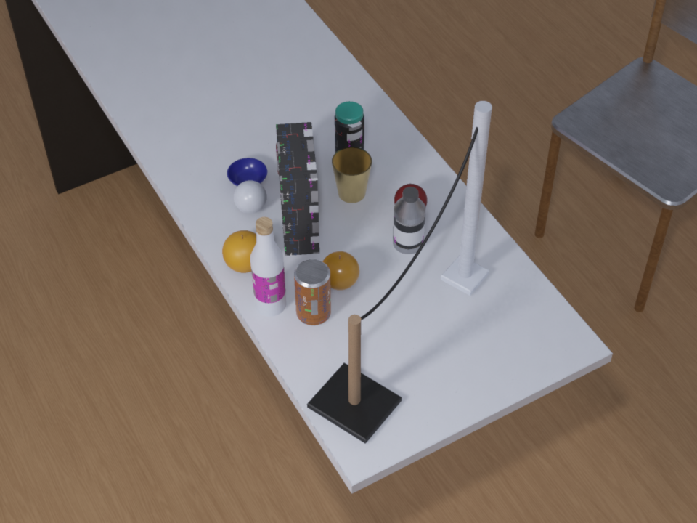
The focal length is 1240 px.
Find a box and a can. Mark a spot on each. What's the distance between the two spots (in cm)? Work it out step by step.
Box: pixel (298, 188), depth ≈ 229.2 cm
Can: pixel (312, 292), depth ≈ 224.5 cm
Offset across the image ≈ 19.2 cm
Depth offset = 229.2 - 224.5 = 4.7 cm
Total distance = sqrt(offset across the image^2 + depth offset^2) = sqrt(19.2^2 + 4.7^2) = 19.8 cm
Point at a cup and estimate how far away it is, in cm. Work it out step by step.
Pixel: (351, 173)
Edge pixels: (351, 147), (351, 203)
Apparent span = 203 - 147 = 56 px
True span ≈ 11.3 cm
Distance = focal length * true span / apparent span = 1240 * 11.3 / 56 = 250.2 cm
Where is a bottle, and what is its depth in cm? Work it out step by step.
Pixel: (268, 271)
Edge pixels: (251, 267), (283, 265)
Apparent span = sqrt((283 - 251)^2 + (267 - 265)^2) = 32 px
True span ≈ 5.8 cm
Distance = focal length * true span / apparent span = 1240 * 5.8 / 32 = 224.8 cm
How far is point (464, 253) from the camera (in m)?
2.328
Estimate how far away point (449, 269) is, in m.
2.395
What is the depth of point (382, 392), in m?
2.212
